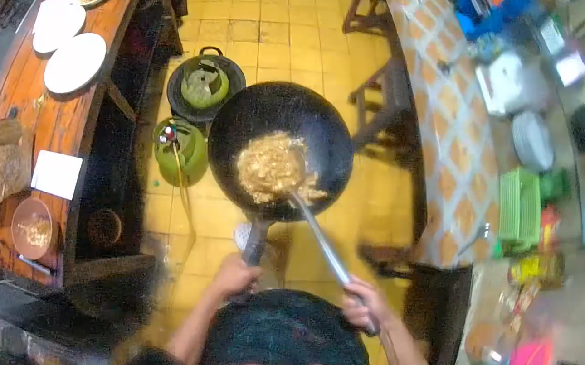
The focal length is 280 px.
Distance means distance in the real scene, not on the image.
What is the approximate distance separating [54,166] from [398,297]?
4.941 feet

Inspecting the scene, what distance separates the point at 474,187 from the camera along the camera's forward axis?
0.77m

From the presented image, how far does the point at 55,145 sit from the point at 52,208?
17.5cm

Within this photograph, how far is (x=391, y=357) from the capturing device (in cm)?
40.6

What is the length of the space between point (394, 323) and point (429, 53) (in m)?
0.89

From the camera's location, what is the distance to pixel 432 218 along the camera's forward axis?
80.4 cm

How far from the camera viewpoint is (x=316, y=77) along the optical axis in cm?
152.5

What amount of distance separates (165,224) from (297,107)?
913 mm

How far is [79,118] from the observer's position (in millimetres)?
562

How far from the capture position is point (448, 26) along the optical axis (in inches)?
35.05

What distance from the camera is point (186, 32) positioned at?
57.05 inches

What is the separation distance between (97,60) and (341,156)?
28.01 inches

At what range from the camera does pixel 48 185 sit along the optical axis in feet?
1.65

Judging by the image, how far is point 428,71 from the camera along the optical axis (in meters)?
0.85

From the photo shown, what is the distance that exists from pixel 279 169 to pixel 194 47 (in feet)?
3.97

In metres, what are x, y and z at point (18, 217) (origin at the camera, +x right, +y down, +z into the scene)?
(-0.664, 0.092, 0.433)

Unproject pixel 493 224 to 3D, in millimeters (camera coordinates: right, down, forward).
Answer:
(687, 139, 752)

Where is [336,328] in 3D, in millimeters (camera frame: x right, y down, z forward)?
(82, 240, 417)
